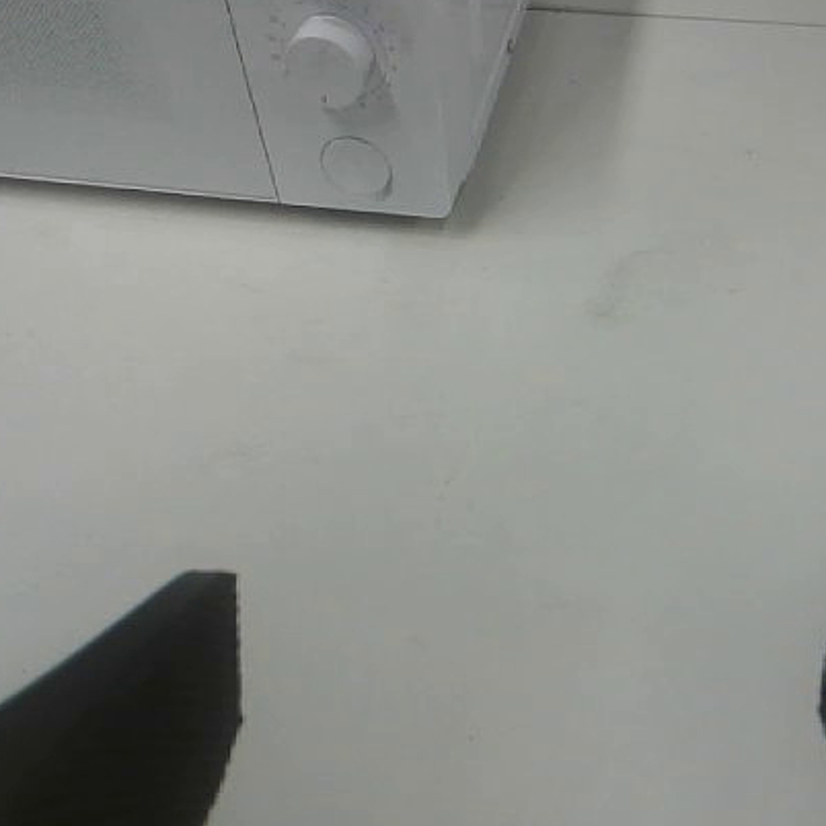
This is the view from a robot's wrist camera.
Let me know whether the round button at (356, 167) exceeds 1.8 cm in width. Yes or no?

Yes.

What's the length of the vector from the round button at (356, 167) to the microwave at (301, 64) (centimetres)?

6.9

